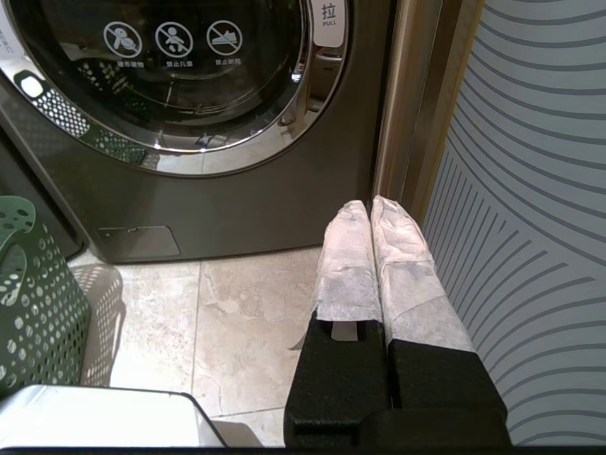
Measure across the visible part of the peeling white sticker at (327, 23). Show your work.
Real size ≈ 4.8 cm
Edges: (314, 23), (344, 23)
Apparent size = 344 - 314 = 30 px
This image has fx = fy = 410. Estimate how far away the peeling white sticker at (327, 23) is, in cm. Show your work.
Depth = focal length * real size / apparent size = 410 * 4.8 / 30 = 65.6 cm
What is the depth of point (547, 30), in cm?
21.1
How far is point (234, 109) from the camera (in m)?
0.722
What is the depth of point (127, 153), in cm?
74.8
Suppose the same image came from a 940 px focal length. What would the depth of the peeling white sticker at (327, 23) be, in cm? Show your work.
Depth = focal length * real size / apparent size = 940 * 4.8 / 30 = 150.4 cm
